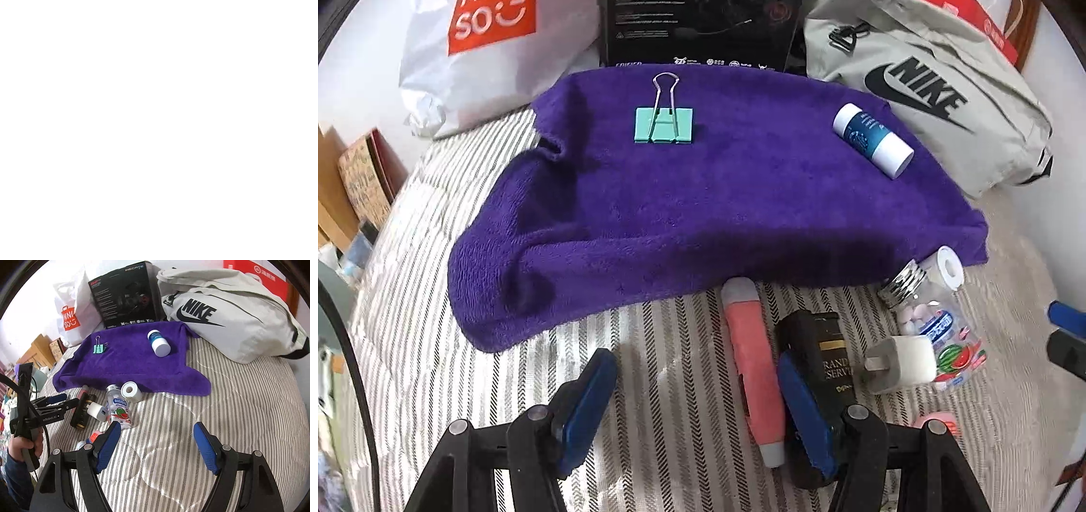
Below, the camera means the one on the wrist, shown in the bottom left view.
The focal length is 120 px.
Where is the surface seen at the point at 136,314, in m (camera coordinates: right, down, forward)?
(-0.073, -0.267, 0.342)

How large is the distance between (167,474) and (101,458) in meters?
0.116

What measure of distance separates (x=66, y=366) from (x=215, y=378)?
0.393m

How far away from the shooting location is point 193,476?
0.433 feet

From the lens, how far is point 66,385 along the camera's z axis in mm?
264

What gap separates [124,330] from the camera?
1.072ft

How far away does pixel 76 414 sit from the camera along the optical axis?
203 millimetres

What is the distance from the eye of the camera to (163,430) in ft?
0.588

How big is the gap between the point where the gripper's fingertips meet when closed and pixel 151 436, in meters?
0.058

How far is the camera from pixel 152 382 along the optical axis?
0.198 meters

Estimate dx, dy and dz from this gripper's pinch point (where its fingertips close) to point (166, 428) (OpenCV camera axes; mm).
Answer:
(13, 20, 51)

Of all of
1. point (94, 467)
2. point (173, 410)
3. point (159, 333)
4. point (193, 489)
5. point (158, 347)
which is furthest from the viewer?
point (159, 333)

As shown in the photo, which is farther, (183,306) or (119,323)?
(119,323)

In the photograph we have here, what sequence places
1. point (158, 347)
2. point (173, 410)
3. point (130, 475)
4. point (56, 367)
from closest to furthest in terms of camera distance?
point (130, 475), point (173, 410), point (158, 347), point (56, 367)

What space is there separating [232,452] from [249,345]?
0.215 m

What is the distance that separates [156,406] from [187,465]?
0.109 m

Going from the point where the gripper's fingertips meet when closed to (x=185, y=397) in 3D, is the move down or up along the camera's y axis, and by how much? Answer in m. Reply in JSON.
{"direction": "up", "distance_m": 0.026}

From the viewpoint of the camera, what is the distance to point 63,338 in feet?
1.211

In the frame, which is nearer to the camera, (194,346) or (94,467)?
(94,467)

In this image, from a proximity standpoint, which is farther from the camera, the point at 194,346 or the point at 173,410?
the point at 194,346

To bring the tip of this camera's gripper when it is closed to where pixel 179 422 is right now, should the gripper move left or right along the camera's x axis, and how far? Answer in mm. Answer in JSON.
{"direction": "right", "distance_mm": 33}

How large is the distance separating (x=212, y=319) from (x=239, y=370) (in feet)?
0.412

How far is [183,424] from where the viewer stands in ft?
0.587

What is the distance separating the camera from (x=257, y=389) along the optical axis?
7.25 inches

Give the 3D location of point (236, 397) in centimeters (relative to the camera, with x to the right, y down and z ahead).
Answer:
(14.7, 1.0, 18.6)

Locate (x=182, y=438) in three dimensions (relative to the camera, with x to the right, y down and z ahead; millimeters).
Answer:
(37, 70, 167)

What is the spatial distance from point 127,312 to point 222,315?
0.311m
